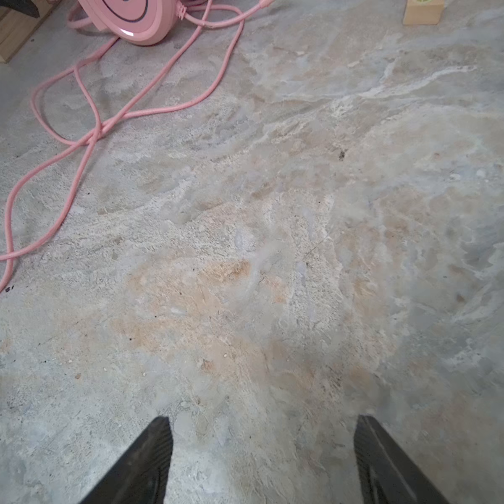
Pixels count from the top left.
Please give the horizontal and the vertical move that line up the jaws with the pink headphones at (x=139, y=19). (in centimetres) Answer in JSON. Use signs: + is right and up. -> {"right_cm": -11.8, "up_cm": 17.1}
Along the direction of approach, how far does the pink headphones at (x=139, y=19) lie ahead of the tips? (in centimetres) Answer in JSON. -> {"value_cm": 30.3}
